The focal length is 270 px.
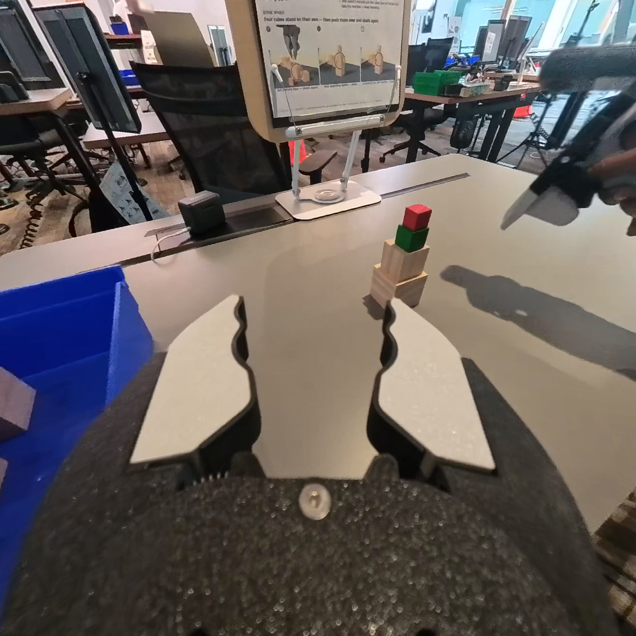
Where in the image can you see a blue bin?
(62,347)

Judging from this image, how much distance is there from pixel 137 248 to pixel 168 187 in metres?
2.923

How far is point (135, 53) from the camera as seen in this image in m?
3.764

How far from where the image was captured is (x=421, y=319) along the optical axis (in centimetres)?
10.8

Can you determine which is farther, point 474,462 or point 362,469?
point 362,469

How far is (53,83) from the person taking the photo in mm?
1738

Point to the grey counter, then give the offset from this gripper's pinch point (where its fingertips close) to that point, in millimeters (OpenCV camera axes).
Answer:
(309, 275), offset (-12, -59, 291)

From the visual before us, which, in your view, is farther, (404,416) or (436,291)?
(436,291)

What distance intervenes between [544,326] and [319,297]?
0.971 ft

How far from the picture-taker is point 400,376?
0.267 ft

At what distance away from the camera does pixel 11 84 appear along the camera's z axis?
3.677ft

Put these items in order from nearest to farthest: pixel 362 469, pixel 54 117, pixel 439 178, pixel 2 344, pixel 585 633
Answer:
pixel 585 633 < pixel 362 469 < pixel 2 344 < pixel 439 178 < pixel 54 117

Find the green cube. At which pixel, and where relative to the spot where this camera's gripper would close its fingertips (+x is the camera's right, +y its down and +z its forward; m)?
(412, 237), offset (0.106, -0.079, 0.153)

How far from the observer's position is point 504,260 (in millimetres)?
447

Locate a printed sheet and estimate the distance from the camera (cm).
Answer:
(332, 58), 45.8 cm

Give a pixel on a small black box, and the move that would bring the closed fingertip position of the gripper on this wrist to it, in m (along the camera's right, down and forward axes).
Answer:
(201, 211), offset (-0.226, -0.197, 0.376)

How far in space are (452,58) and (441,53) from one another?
675 millimetres

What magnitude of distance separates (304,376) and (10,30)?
2.851 meters

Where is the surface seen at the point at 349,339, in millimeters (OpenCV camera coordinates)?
(40, 27, 337)

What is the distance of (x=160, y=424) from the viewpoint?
2.60 inches

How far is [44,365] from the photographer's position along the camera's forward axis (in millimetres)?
306

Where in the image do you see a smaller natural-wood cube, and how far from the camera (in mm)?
[406, 259], 312 mm

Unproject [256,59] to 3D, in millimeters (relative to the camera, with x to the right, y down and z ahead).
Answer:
(-95, -404, 416)
